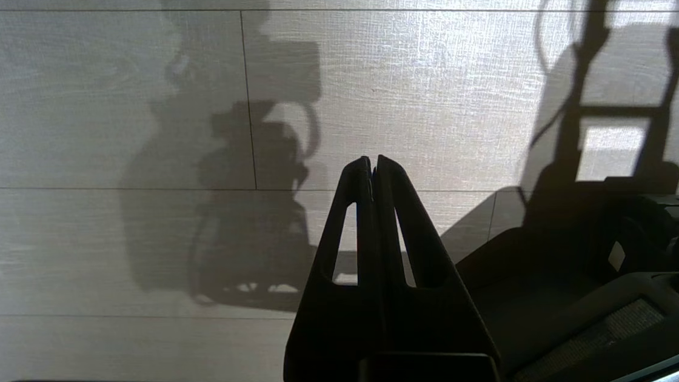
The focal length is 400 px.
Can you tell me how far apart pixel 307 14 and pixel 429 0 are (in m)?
0.118

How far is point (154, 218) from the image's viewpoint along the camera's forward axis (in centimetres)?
48.3

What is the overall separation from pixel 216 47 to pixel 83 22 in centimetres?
13.4

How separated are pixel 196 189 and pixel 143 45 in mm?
164

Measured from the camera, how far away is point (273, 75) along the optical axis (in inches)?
16.03

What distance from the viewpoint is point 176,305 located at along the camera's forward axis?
1.774 feet

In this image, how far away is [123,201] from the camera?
0.473 m

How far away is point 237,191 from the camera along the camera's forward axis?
463 mm

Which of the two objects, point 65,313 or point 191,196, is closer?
point 191,196

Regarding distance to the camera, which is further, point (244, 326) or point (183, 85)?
point (244, 326)

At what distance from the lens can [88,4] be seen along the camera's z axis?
0.382 metres

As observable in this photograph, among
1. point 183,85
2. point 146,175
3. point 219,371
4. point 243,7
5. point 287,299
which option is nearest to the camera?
point 243,7

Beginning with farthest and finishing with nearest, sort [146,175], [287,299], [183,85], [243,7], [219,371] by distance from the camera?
[219,371]
[287,299]
[146,175]
[183,85]
[243,7]

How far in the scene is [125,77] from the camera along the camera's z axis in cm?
41.1

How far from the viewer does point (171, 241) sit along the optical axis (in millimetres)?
496

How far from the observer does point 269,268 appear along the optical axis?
0.509 metres

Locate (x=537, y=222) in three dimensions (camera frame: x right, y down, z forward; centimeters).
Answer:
(23.8, 3.8, 47.4)

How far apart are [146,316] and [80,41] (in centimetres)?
36.2

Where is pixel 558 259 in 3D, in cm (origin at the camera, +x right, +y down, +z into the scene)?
(27.3, 8.5, 49.2)

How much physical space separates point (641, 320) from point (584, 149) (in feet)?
0.712

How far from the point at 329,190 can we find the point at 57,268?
1.255 feet

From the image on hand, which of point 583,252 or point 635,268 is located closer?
point 635,268

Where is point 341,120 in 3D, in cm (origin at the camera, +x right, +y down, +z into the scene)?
(0.2, -7.6, 42.6)
